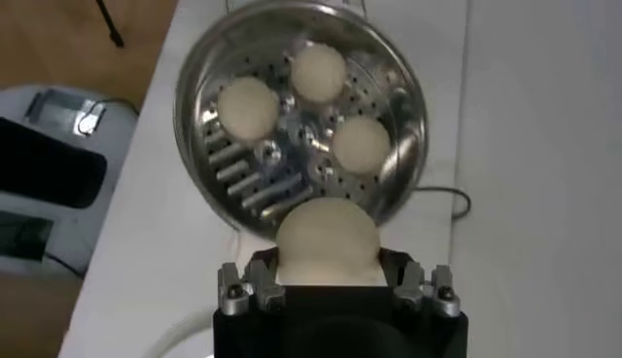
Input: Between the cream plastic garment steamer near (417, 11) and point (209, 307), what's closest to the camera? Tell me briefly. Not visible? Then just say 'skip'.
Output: skip
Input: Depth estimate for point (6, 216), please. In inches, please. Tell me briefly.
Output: Roughly 35.3 inches.
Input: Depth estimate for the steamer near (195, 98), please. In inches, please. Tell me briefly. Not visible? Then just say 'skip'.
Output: Roughly 15.3 inches from the viewpoint.
